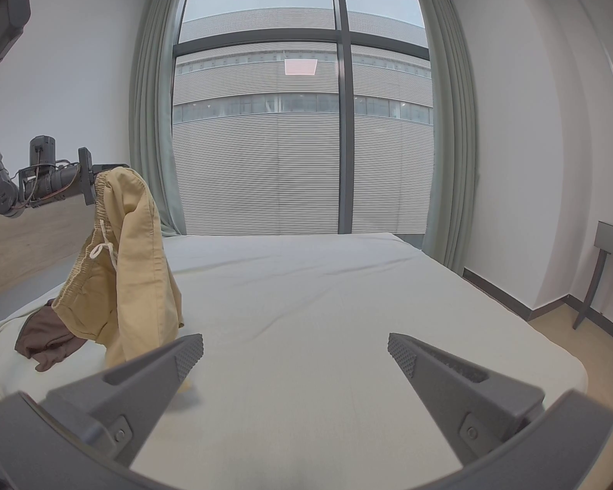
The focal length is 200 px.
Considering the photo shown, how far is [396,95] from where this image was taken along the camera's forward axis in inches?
50.27

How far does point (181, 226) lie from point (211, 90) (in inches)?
44.05

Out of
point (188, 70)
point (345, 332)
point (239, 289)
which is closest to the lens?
point (345, 332)

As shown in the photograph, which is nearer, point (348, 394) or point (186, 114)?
point (348, 394)

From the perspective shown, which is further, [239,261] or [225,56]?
[225,56]

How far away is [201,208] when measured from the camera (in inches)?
58.38

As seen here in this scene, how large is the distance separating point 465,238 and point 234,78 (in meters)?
2.284

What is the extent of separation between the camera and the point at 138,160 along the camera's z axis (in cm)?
113.5

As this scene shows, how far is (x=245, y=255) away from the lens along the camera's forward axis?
1.057 meters

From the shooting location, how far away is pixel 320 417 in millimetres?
298

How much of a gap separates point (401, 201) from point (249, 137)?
4.227 feet

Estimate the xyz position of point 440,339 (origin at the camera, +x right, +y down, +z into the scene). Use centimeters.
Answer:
(36.4, 25.8, 45.9)

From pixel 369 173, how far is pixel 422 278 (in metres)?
0.943

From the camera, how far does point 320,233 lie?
1.514 metres

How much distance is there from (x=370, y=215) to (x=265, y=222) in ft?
2.731

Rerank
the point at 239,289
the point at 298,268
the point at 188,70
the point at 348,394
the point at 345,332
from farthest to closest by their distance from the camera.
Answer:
the point at 188,70, the point at 298,268, the point at 239,289, the point at 345,332, the point at 348,394

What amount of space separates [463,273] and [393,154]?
1.224 m

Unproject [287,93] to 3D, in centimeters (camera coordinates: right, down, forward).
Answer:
(-13.2, -116.6, 130.3)

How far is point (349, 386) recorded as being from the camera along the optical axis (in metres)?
0.361

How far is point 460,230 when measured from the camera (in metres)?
1.449

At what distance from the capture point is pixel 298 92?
1.310 m

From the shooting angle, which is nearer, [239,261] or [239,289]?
[239,289]

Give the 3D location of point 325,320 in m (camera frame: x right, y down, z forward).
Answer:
(0.056, 0.220, 0.571)
